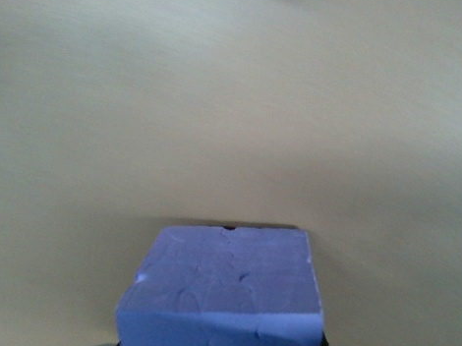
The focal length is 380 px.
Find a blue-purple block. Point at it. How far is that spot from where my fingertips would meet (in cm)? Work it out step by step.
Where the fingertips would meet: pixel (229, 337), depth: about 16.4 cm
Blue-purple block: pixel (218, 317), depth: about 10.5 cm
Forward = object depth - fingertip depth = 10.5 - 16.4 = -5.9 cm
Right of the fingertips: about 0.1 cm
Down from the fingertips: about -2.8 cm
Straight-line distance = sqrt(forward^2 + right^2 + down^2) = sqrt((-5.9)^2 + 0.1^2 + (-2.8)^2) = 6.5 cm
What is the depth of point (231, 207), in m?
0.168
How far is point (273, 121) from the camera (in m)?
0.157
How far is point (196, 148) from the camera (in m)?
0.163
